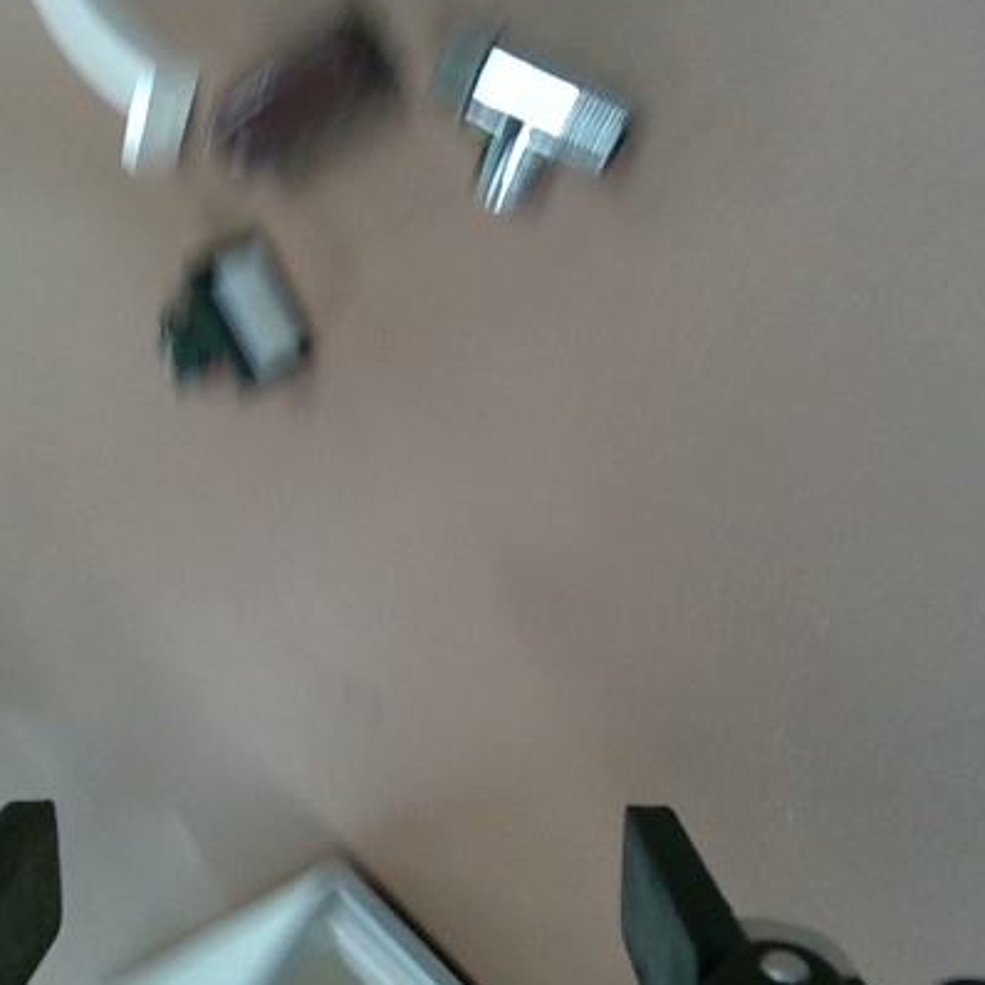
Left or right of the claw is the metal fitting at [535, 122]? -> Right.
How much does the wrist need to advance for the fingertips to be even with the metal fitting at [535, 122]? -> 11.8 cm.
up or down in the cam view to aim at the metal fitting at [535, 122] -> Up.
